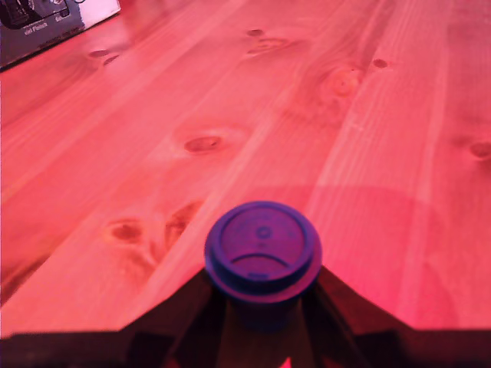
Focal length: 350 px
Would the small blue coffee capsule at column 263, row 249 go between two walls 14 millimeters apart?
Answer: No.
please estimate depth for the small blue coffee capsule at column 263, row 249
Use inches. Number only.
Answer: 4.0
